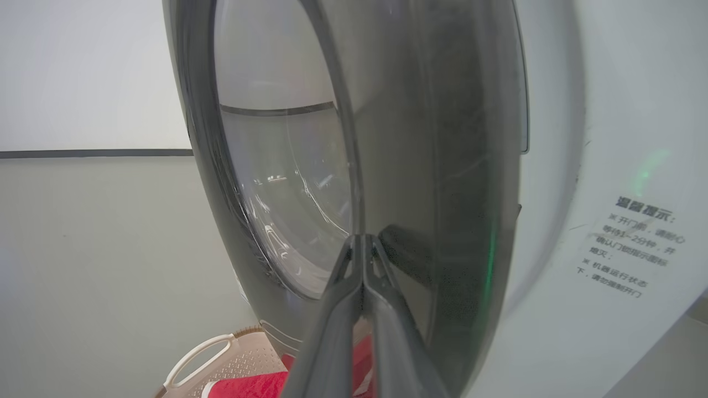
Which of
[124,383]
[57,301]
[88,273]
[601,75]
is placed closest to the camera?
[601,75]

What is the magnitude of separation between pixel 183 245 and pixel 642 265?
96.2 centimetres

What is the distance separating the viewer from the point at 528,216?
14.4 centimetres

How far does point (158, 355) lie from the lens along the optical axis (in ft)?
1.681

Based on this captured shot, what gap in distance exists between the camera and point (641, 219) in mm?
105

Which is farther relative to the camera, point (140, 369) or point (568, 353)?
point (140, 369)

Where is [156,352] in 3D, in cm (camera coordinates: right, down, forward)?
(-39.3, 30.6, 51.8)

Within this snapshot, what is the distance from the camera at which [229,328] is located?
1.877 ft

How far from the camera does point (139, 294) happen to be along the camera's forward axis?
642mm

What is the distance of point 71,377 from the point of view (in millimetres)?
453

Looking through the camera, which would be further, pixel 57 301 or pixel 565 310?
pixel 57 301

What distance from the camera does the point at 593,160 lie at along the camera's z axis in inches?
4.34

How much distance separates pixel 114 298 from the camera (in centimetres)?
62.1

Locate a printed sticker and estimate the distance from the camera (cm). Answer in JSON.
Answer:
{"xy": [636, 244], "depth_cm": 10.9}

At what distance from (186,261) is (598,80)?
89.8cm

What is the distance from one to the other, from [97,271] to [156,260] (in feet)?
0.470

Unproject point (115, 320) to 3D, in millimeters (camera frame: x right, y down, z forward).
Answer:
(-526, 269, 568)

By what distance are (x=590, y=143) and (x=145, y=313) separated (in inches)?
31.74
